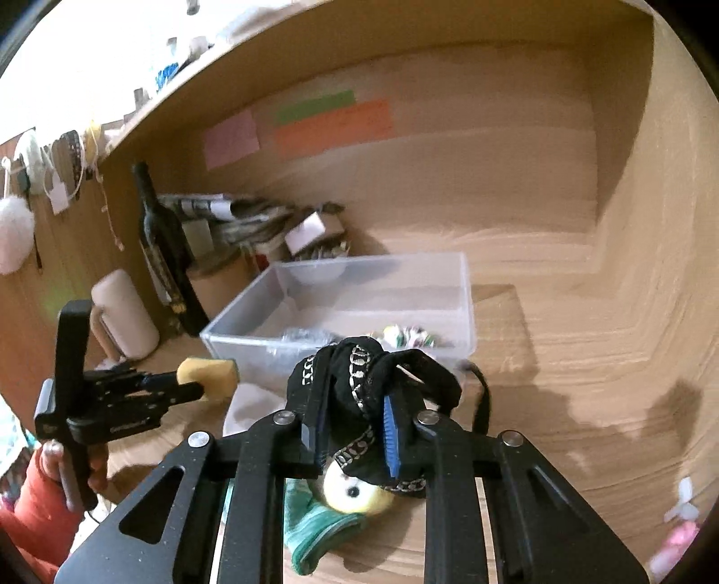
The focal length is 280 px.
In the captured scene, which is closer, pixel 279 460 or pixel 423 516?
pixel 279 460

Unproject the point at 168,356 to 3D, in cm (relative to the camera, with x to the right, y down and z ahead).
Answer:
(-29.7, 9.4, 37.2)

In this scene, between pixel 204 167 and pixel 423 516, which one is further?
pixel 204 167

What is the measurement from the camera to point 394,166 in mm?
380

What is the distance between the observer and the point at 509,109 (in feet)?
0.89

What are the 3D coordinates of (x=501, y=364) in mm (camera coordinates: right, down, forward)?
(145, 64, 237)

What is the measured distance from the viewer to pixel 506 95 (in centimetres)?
25.9

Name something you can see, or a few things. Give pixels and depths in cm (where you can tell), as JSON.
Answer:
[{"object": "cream jug", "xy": [126, 315], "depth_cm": 34.4}, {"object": "white pompom", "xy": [15, 234]}]

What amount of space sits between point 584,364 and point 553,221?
0.24 metres

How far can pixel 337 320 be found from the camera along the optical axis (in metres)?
0.36

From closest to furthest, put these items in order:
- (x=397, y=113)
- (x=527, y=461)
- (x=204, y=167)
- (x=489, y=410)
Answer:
(x=527, y=461), (x=489, y=410), (x=397, y=113), (x=204, y=167)

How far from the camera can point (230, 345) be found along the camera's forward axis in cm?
24.6

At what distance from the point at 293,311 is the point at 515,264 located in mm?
350

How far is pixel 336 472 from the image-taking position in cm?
15.7

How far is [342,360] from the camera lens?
108 mm

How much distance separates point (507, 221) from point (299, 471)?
1.380ft

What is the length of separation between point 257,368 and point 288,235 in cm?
23.3

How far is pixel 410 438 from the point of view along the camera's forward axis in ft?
0.24
